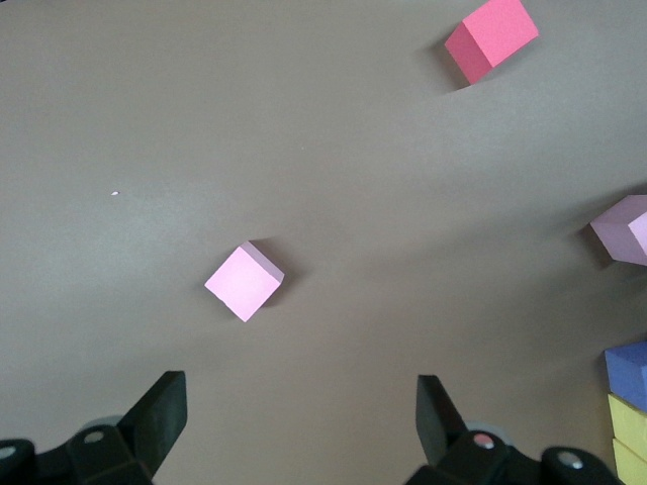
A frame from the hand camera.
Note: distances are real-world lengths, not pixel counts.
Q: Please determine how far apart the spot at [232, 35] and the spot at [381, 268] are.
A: About 0.333 metres.
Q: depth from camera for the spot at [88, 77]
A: About 0.462 metres.
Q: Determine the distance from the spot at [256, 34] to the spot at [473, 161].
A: About 0.303 metres.
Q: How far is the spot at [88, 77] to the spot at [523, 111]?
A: About 0.526 metres.
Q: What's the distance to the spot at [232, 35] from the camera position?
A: About 0.461 metres.
